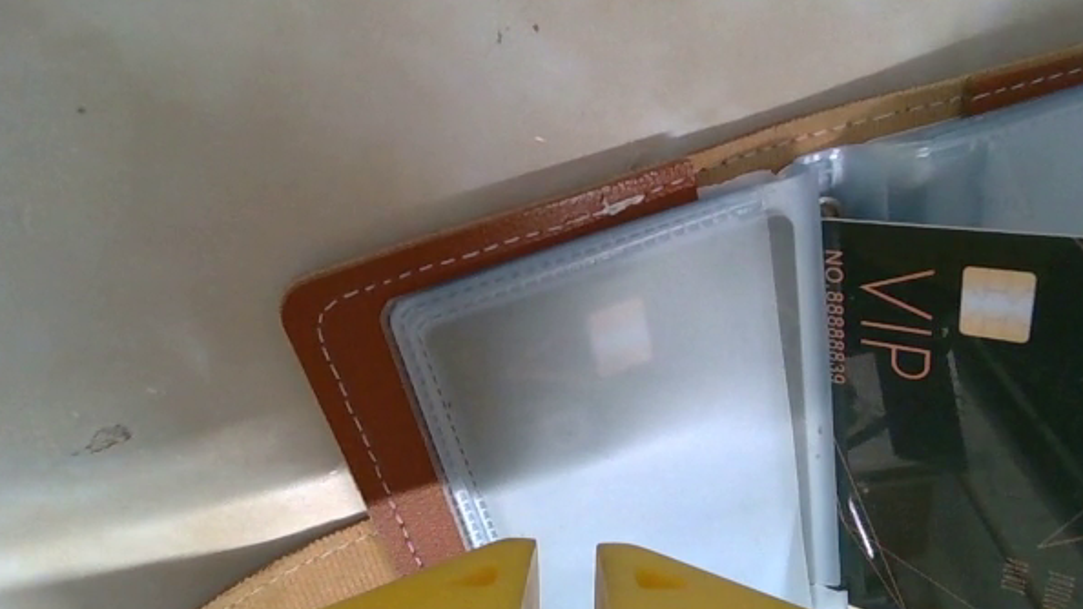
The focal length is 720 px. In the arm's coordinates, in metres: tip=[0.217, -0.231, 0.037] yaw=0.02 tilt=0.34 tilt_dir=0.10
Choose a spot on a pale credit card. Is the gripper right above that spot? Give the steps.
Pale credit card: at (620, 336)
Spot straight below the gripper: (529, 496)
Offset right in the picture ~ 0.013 m
Offset up in the picture ~ 0.025 m
Picture right, in the arm's axes = (cos(yaw), sin(yaw)) = (cos(0.02), sin(0.02)) = (1.000, 0.020)
Picture up, in the arm's axes = (-sin(yaw), cos(yaw)) = (-0.020, 1.000)
Move = offset right * picture right + offset up * picture up = 0.013 * (1.000, 0.020) + 0.025 * (-0.020, 1.000) = (0.012, 0.025) m
New position = tip + move = (0.217, -0.231) + (0.012, 0.025) = (0.229, -0.206) m
Distance to move = sqrt(0.012**2 + 0.025**2) = 0.028 m
Lined up (within 0.02 m)? 0.028 >= 0.02, so no
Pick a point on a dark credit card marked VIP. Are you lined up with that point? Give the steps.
Dark credit card marked VIP: at (985, 418)
Spot straight below the gripper: (529, 496)
Offset right in the picture ~ 0.060 m
Offset up in the picture ~ 0.016 m
Picture right, in the arm's axes = (cos(yaw), sin(yaw)) = (cos(0.02), sin(0.02)) = (1.000, 0.020)
Picture up, in the arm's axes = (-sin(yaw), cos(yaw)) = (-0.020, 1.000)
Move = offset right * picture right + offset up * picture up = 0.060 * (1.000, 0.020) + 0.016 * (-0.020, 1.000) = (0.060, 0.017) m
New position = tip + move = (0.217, -0.231) + (0.060, 0.017) = (0.277, -0.214) m
Distance to move = sqrt(0.060**2 + 0.017**2) = 0.062 m
Lined up (within 0.02 m)? 0.062 >= 0.02, so no
